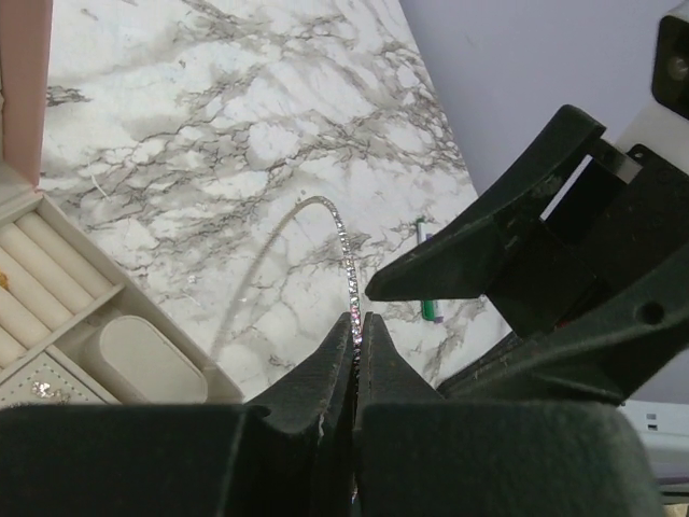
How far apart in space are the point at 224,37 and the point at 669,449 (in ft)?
1.95

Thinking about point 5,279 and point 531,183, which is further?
point 5,279

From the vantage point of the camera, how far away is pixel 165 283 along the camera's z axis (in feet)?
1.25

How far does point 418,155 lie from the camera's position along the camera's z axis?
68.4 cm

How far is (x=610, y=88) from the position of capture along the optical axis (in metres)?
0.63

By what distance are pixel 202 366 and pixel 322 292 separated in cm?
20.3

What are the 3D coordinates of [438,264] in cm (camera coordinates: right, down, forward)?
(4.1, 0.3, 19.8)

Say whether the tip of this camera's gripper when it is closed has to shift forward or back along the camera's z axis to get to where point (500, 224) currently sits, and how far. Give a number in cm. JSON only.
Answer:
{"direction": "forward", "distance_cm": 4.9}

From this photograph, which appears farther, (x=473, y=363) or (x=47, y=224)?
(x=473, y=363)

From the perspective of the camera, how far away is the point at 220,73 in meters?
0.48

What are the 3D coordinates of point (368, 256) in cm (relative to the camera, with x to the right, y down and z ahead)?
(3.0, -0.2, 54.6)

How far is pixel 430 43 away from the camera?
0.79 meters

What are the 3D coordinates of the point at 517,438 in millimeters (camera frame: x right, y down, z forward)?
(12, 13, 32)

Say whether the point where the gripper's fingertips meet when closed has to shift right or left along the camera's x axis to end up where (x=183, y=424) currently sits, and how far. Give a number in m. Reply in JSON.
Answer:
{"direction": "left", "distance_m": 0.017}

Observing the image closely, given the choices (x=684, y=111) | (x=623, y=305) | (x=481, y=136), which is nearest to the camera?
(x=623, y=305)

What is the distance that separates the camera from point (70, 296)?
0.27m

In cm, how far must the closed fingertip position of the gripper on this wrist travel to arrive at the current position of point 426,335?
44.2

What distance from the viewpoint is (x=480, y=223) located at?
7.59 inches

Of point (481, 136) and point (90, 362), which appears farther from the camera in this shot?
point (481, 136)

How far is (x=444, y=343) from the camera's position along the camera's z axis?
0.59 metres

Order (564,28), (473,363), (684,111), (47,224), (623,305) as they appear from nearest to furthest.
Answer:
(623,305)
(684,111)
(47,224)
(473,363)
(564,28)

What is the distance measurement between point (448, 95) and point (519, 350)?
0.72 metres

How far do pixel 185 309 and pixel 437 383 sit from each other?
31.7cm

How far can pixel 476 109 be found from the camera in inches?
30.08

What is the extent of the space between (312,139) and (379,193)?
111 mm

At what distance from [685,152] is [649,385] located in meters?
0.66

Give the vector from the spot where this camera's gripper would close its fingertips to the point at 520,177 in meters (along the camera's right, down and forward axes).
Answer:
(0.070, -0.056, 0.046)
